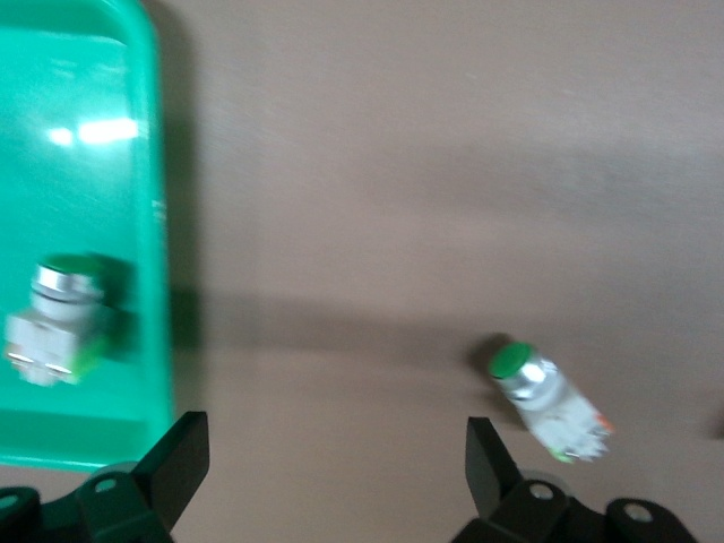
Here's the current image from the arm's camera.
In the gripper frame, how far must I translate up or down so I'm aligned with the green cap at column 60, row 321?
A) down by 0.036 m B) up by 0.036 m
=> B
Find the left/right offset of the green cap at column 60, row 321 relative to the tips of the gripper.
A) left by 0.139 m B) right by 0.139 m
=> A
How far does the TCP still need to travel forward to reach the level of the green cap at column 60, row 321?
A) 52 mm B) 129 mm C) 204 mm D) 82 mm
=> A
